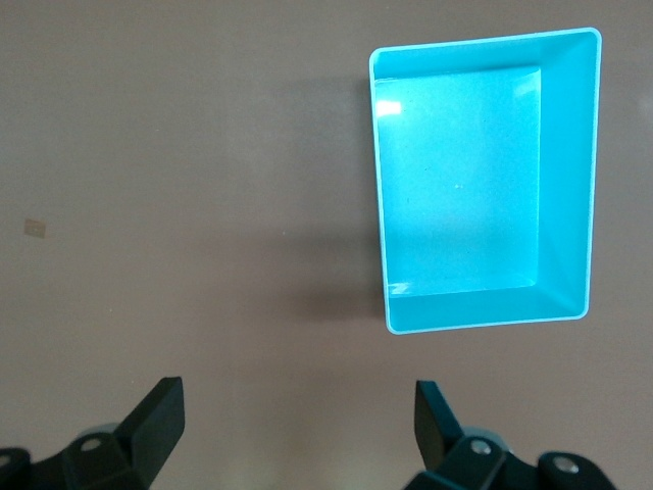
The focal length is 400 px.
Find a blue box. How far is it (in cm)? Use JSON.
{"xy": [486, 123], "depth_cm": 51.5}
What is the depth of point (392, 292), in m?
0.562
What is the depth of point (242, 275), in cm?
55.9
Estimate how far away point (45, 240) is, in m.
0.551
